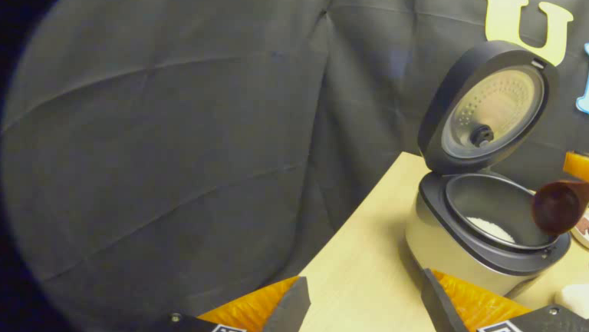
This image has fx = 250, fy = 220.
[request] So which is further, the open rice cooker at [478, 232] or point [278, 110]?
[reply] point [278, 110]
[request] camera to point [323, 175] distance pls
In cm, please. No need to be exact.
[reply] 103
[request] Okay, point [373, 134] versus point [518, 190]: which one's closer to the camera?
[reply] point [518, 190]
[request] Find the depth of point [408, 99]. In cm, please. No need to be exact.
[reply] 74
